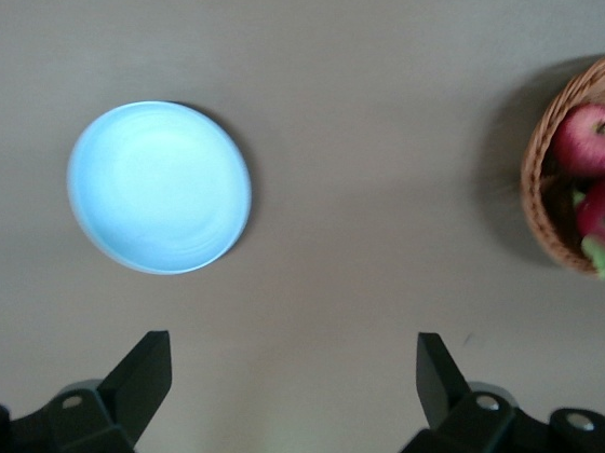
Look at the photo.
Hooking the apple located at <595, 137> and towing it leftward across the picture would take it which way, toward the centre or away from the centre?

Toward the centre

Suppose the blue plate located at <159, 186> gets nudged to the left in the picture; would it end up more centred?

No

